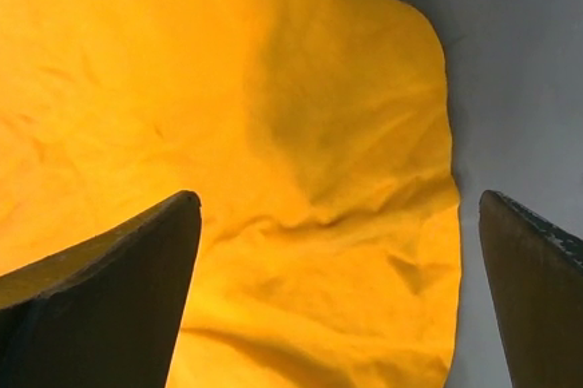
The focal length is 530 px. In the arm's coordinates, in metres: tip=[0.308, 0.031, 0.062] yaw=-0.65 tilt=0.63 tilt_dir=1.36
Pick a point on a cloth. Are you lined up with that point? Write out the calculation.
Cloth: pixel (139, 43)
Where the gripper would land if lowered vertically: (375, 152)
Gap right in the image ≈ -0.095 m
Gap up in the image ≈ 0.034 m
Image right, in the arm's axes = (cos(yaw), sin(yaw)) = (cos(-0.65), sin(-0.65)) = (0.796, -0.605)
Image up, in the arm's axes = (-sin(yaw), cos(yaw)) = (0.605, 0.796)
Move = gap right · image right + gap up · image up = -0.095 · (0.796, -0.605) + 0.034 · (0.605, 0.796) = (-0.055, 0.085) m
New position = tip + move = (0.308, 0.031) + (-0.055, 0.085) = (0.253, 0.116) m
Distance to move = √((-0.055)² + 0.085²) = 0.101 m
Lined up (within 0.02 m)? 0.101 ≥ 0.02, so no
